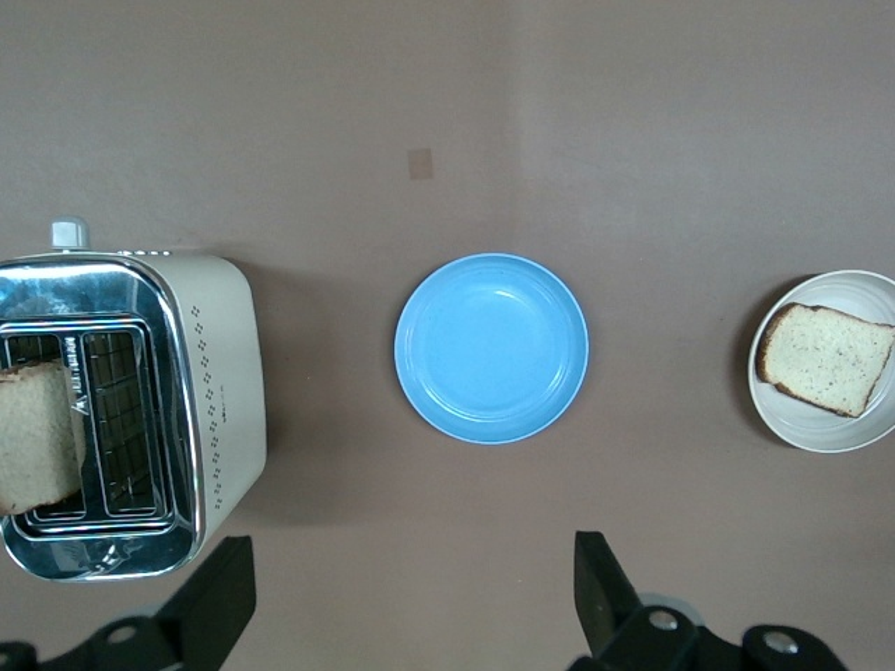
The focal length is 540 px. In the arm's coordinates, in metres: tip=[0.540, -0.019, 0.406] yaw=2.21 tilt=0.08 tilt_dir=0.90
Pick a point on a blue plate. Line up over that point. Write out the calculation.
Blue plate: at (492, 329)
Spot straight below the gripper: (433, 335)
Offset right in the picture: about 0.062 m
Offset up in the picture: about 0.005 m
Picture right, in the arm's axes = (cos(yaw), sin(yaw)) = (cos(2.21), sin(2.21)) = (-0.597, 0.803)
Picture up, in the arm's axes = (-sin(yaw), cos(yaw)) = (-0.803, -0.597)
Move = offset right * picture right + offset up * picture up = 0.062 * (-0.597, 0.803) + 0.005 * (-0.803, -0.597) = (-0.041, 0.047) m
Goal = tip + move = (0.540, -0.019) + (-0.041, 0.047) = (0.499, 0.028) m
Length of the move = sqrt((-0.041)^2 + 0.047^2) = 0.062 m
Lined up already (within 0.02 m)? 0.062 >= 0.02, so no
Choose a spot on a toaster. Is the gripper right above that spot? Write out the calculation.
Toaster: at (150, 329)
Spot straight below the gripper: (433, 335)
Offset right in the picture: about -0.198 m
Offset up in the picture: about 0.039 m
Picture right, in the arm's axes = (cos(yaw), sin(yaw)) = (cos(2.21), sin(2.21)) = (-0.597, 0.803)
Picture up, in the arm's axes = (-sin(yaw), cos(yaw)) = (-0.803, -0.597)
Move = offset right * picture right + offset up * picture up = -0.198 * (-0.597, 0.803) + 0.039 * (-0.803, -0.597) = (0.087, -0.182) m
Goal = tip + move = (0.540, -0.019) + (0.087, -0.182) = (0.627, -0.201) m
Length of the move = sqrt(0.087^2 + (-0.182)^2) = 0.202 m
Lined up (within 0.02 m)? 0.202 >= 0.02, so no
